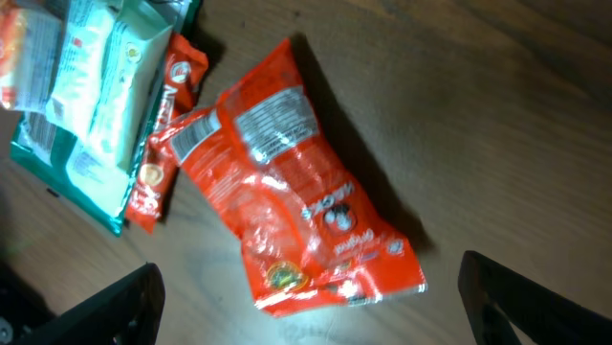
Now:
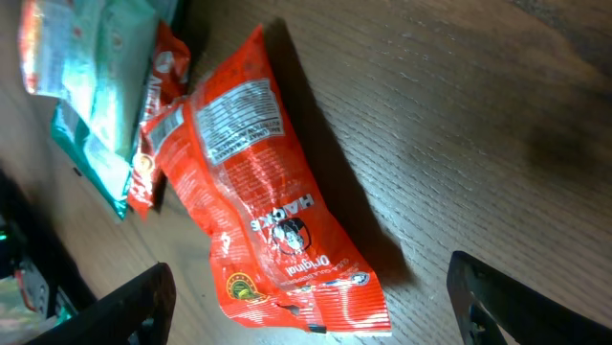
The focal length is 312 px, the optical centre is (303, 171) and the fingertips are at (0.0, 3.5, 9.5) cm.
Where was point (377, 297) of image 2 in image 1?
[410, 260]
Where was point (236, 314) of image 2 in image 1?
[273, 303]
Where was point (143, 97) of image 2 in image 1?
[149, 107]
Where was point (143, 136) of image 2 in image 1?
[151, 147]
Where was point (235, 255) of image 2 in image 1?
[276, 246]
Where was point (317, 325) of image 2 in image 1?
[358, 294]
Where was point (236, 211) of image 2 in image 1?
[283, 204]
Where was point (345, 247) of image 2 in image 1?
[381, 222]
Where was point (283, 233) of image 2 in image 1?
[333, 217]
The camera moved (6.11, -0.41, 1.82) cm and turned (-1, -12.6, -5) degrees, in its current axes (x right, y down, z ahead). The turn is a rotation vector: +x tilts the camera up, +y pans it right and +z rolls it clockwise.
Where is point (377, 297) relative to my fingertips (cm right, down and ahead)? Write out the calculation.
In image 1: (410, 260)
Lens distortion: small
With the camera's turn undone = (410, 260) rotated by (1, 12.6, 5) degrees = (484, 276)
Disparity in x = 484 - 377 = 107 px
Pixels from centre = 484 - 303 = 181 px
Depth = (focal length * move right - pixels from centre * move ahead) / disparity = (312 * 6.11 - 181 * 1.82) / 107 = (1906.32 - 329.42) / 107 = 1576.9 / 107 = 14.7 cm
Right of the camera = (x - centre x) * depth / focal length = (377 - 303) * 14.7 / 312 = 3.5 cm
Down from the camera = (y - centre y) * depth / focal length = (297 - 171) * 14.7 / 312 = 5.9 cm
From the fingertips = (right, down, depth) - fingertips = (3.5, 5.9, 14.7) - (0.0, 3.5, 9.5) = (3.5, 2.4, 5.2) cm
Between the fingers? no
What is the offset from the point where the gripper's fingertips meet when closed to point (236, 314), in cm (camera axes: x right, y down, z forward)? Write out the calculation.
In image 1: (273, 303)
Lens distortion: small
With the camera's turn undone = (273, 303) rotated by (1, 12.6, 5) degrees = (331, 296)
Disparity in x = 331 - 236 = 95 px
Pixels from centre = 331 - 303 = 28 px
Depth = (focal length * move right - pixels from centre * move ahead) / disparity = (312 * 6.11 - 28 * 1.82) / 95 = (1906.32 - 50.96) / 95 = 1855.36 / 95 = 19.5 cm
Right of the camera = (x - centre x) * depth / focal length = (236 - 303) * 19.5 / 312 = -4.2 cm
Down from the camera = (y - centre y) * depth / focal length = (314 - 171) * 19.5 / 312 = 8.9 cm
From the fingertips = (right, down, depth) - fingertips = (-4.2, 8.9, 19.5) - (0.0, 3.5, 9.5) = (-4.2, 5.4, 10.0) cm
Between the fingers? no
